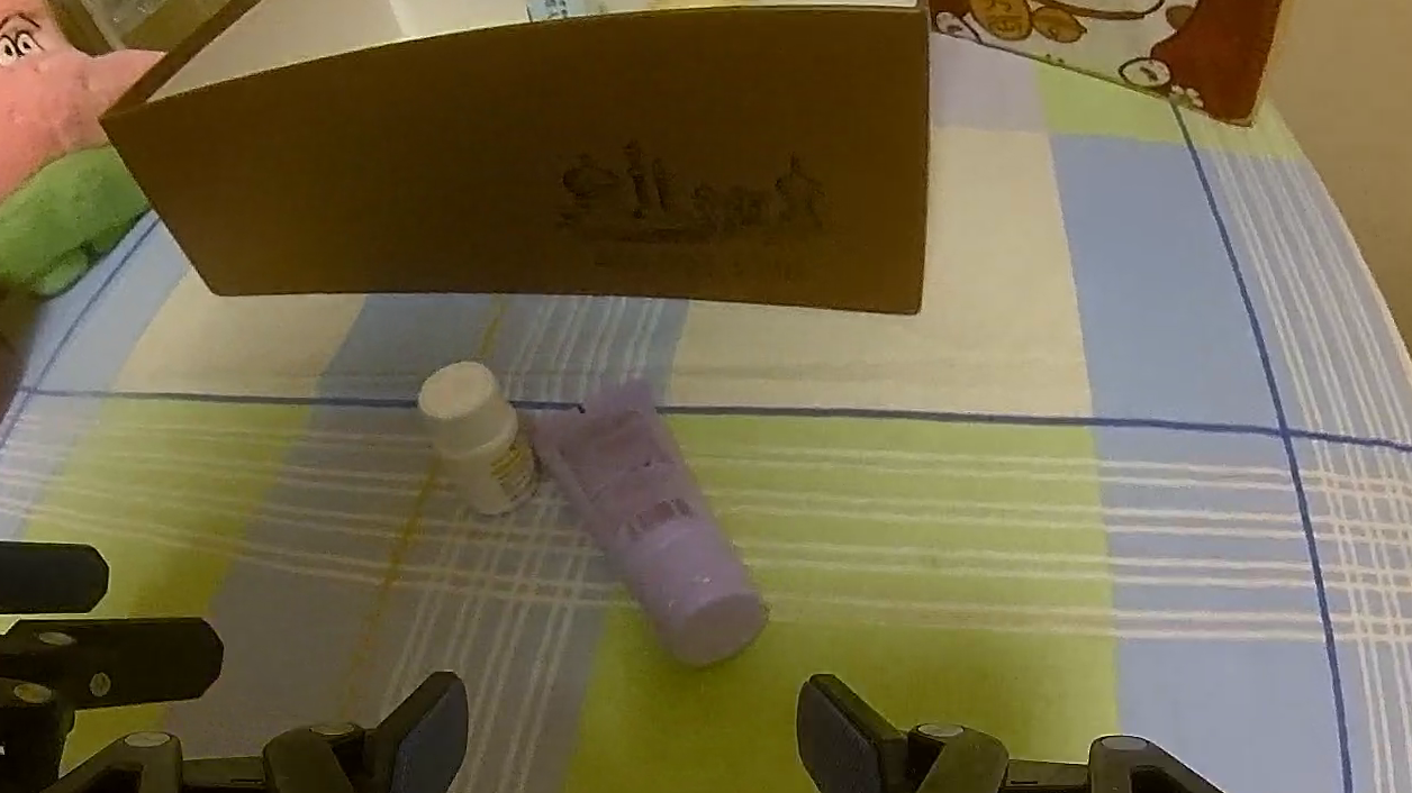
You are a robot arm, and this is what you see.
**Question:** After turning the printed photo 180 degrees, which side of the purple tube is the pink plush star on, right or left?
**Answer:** Right

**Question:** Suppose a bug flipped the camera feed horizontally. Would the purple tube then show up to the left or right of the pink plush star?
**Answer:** Left

